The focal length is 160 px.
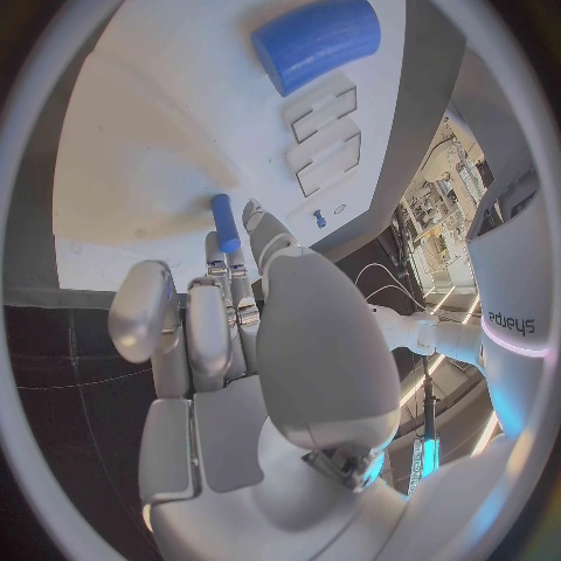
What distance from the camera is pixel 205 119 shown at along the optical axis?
73mm

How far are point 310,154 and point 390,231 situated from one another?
0.81m

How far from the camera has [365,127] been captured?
116 millimetres

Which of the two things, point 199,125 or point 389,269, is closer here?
point 199,125

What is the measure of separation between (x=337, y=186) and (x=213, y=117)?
0.546 ft

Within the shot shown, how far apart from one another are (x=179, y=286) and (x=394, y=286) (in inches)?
32.96

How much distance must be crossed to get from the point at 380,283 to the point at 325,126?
0.74 metres

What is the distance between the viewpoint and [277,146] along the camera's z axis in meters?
0.11

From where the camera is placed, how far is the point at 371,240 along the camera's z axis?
0.64 m

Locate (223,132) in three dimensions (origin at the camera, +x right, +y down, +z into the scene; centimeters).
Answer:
(-3.5, -8.0, 8.6)

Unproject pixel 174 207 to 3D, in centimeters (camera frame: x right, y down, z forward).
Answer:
(-8.9, -5.1, 11.7)

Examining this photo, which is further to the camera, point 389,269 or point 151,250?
point 389,269

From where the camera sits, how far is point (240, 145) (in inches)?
3.94

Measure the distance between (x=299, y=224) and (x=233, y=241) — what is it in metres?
0.15

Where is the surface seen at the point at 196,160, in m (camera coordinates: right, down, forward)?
(-0.057, -0.069, 0.094)

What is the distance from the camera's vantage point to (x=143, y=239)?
0.400 feet

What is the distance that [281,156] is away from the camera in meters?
0.12

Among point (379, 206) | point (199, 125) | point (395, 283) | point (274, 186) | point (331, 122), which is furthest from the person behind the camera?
point (395, 283)

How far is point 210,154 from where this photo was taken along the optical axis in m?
0.10

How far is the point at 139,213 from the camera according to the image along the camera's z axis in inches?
3.91

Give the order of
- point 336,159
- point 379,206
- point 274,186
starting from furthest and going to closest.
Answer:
point 379,206, point 274,186, point 336,159

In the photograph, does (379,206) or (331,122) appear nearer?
(331,122)

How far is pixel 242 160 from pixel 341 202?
18.0cm
